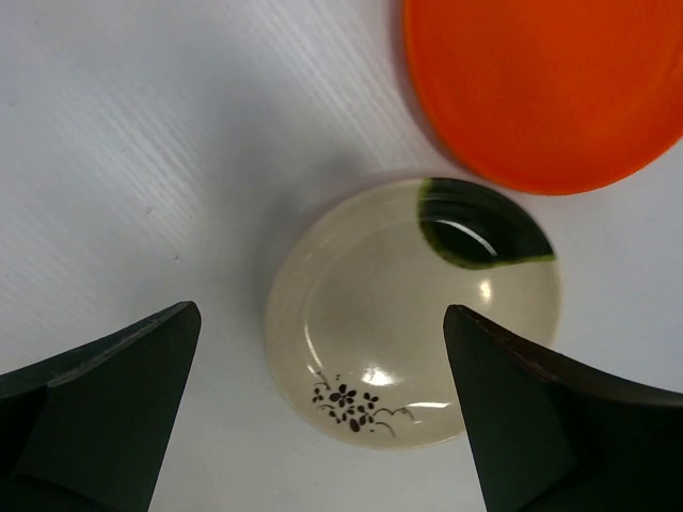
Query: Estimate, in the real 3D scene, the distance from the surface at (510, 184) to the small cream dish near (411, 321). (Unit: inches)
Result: around 3.3 in
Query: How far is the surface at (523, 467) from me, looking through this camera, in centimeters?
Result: around 8.8 cm
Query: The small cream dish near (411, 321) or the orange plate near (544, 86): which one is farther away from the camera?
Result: the small cream dish
